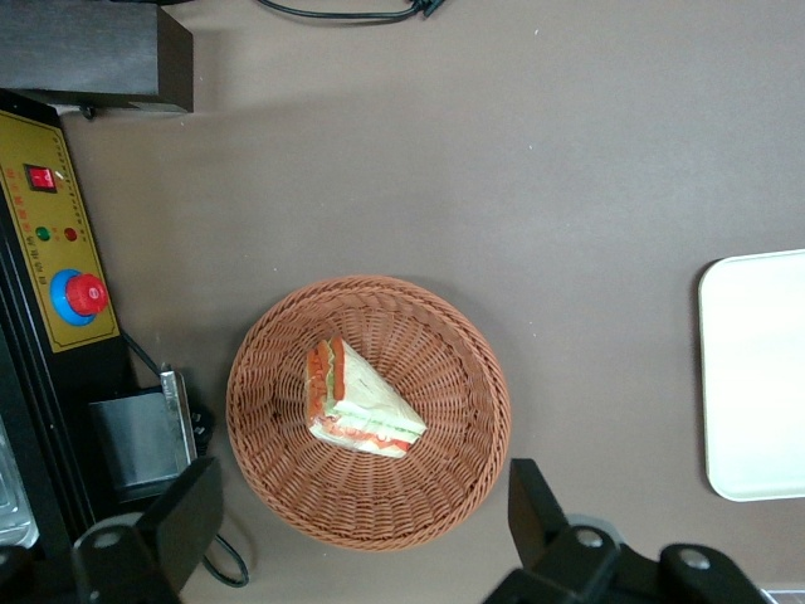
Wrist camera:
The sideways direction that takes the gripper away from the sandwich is right.
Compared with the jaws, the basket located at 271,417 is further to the left in the image.
